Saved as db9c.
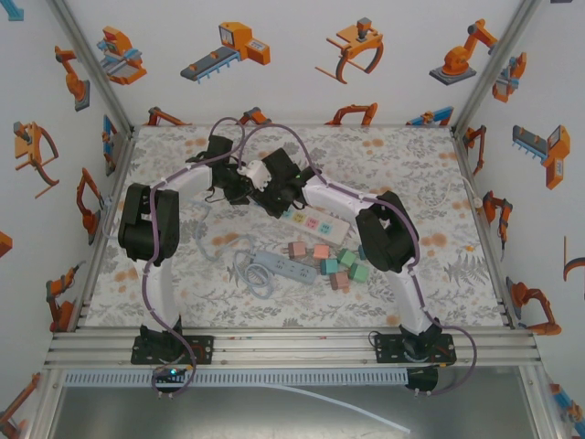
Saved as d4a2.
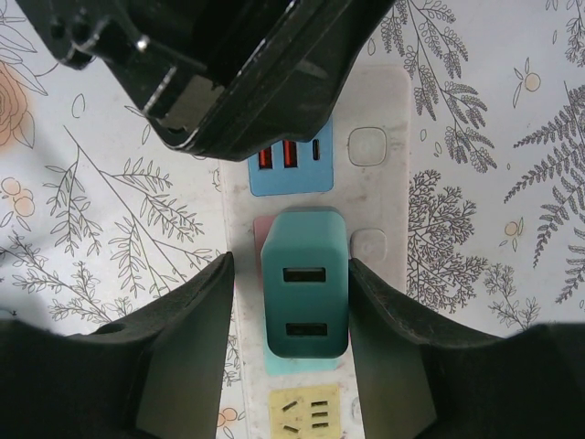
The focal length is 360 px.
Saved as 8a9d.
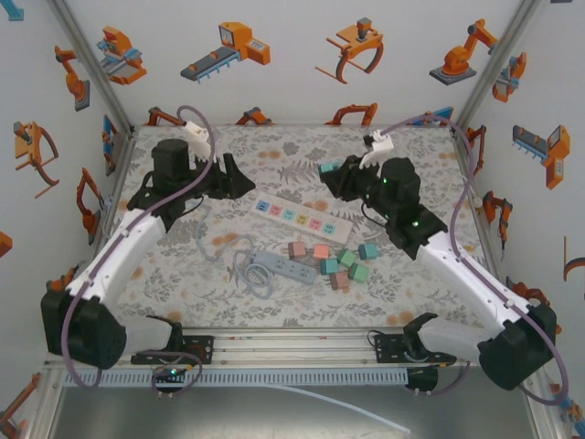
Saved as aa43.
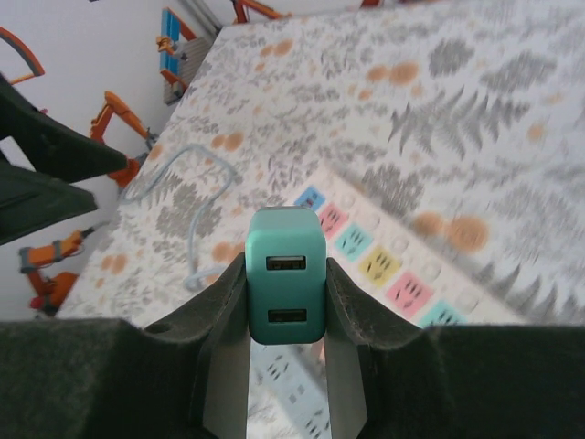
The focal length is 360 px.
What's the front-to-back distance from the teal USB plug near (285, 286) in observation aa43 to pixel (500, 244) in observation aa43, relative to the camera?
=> 0.244 metres
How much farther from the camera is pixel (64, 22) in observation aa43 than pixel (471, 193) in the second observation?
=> 0.465 metres
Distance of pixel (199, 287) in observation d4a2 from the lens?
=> 0.105 metres
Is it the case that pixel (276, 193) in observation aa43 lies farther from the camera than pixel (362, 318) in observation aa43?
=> Yes
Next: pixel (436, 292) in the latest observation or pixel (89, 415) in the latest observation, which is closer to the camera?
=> Pixel (89, 415) in the latest observation
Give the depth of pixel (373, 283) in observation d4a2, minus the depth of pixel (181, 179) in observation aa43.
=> -0.551 metres
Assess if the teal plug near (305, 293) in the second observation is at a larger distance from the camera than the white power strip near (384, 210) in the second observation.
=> No
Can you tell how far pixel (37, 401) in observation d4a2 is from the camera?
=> 0.039 metres
